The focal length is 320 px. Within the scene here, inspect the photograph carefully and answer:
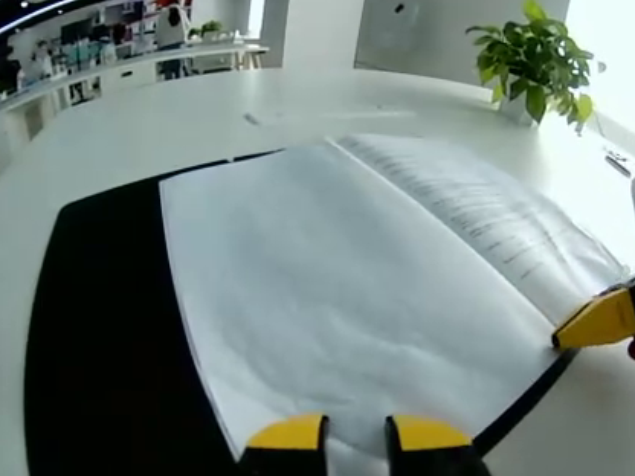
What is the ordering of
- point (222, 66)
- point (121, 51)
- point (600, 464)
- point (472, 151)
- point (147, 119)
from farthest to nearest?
point (222, 66)
point (121, 51)
point (147, 119)
point (472, 151)
point (600, 464)

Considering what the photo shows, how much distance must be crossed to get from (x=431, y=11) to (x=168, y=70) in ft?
10.816

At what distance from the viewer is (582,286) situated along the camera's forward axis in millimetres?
180

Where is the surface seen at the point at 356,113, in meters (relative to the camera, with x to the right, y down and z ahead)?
(0.059, -0.207, 0.503)

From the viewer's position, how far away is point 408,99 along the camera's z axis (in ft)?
2.197

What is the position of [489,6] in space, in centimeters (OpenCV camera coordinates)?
(133.6, -201.6, 190.5)

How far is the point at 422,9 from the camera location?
95.76 inches

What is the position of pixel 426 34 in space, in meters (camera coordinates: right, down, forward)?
(0.957, -1.982, 2.504)

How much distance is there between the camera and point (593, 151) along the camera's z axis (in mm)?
693

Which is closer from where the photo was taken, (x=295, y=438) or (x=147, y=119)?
(x=295, y=438)

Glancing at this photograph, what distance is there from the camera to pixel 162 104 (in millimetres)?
554

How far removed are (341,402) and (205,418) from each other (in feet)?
0.197

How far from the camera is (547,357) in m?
0.136

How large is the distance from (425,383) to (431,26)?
326.1 cm

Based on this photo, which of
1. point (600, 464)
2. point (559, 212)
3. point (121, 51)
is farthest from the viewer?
point (121, 51)

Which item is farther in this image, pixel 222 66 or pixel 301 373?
pixel 222 66

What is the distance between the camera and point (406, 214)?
0.235 metres

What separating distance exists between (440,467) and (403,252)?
0.492 feet

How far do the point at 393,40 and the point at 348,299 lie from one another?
136.59 inches

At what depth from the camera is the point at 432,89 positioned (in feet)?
2.977

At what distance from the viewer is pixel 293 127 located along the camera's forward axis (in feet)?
1.370

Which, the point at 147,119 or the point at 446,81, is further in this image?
the point at 446,81

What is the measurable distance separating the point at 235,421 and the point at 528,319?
0.554 feet
